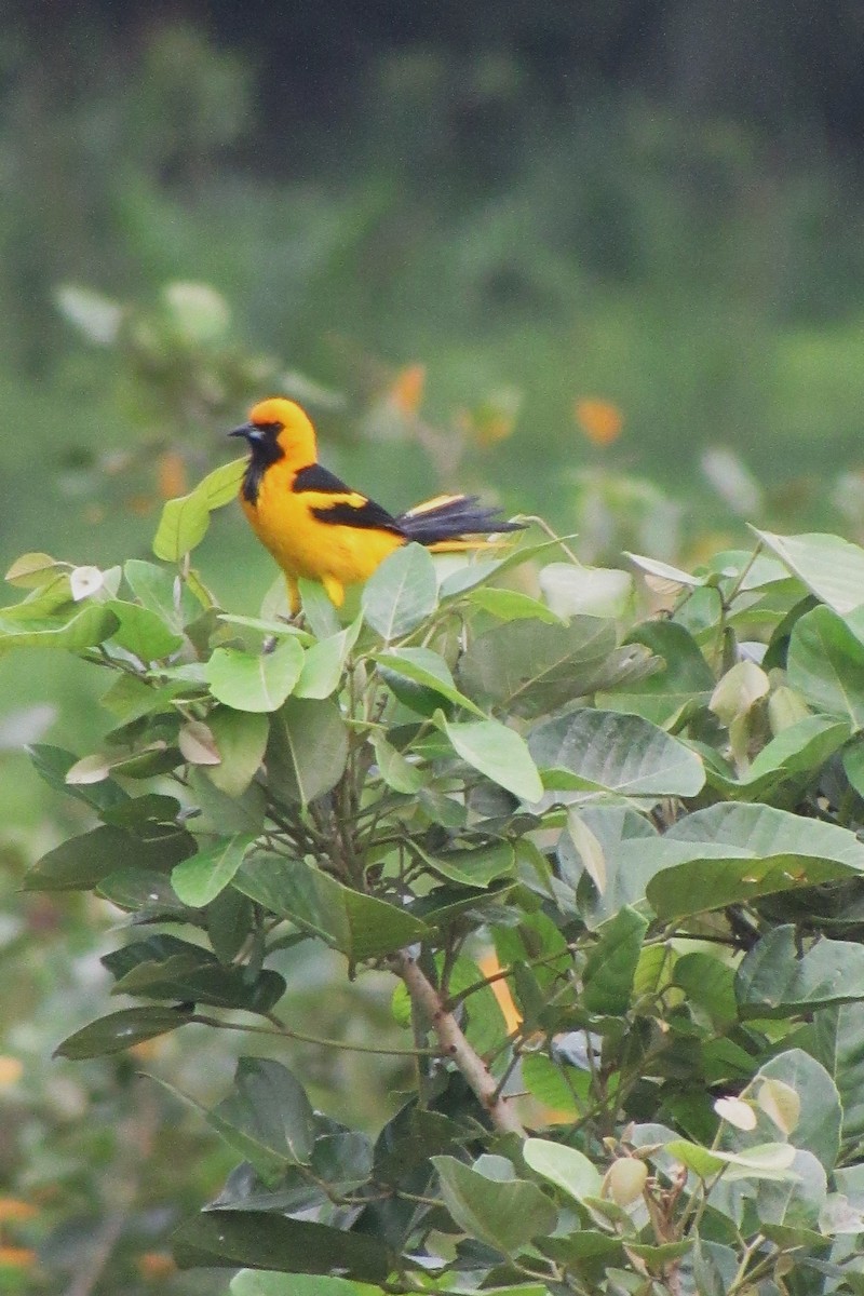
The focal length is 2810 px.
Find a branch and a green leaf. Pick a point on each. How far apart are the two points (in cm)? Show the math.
Branch: at (456, 1043), depth ≈ 181.8 cm
Green leaf: at (279, 1245), depth ≈ 181.1 cm
Difference in the image plane ≈ 17.3 cm
Depth difference = 181.8 − 181.1 = 0.7 cm
Distance = √(difference in the image plane² + depth difference²) = √(17.3² + 0.7²) = 17.3 cm
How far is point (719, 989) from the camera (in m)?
1.800
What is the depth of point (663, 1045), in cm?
178.7
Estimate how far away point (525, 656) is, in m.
1.800
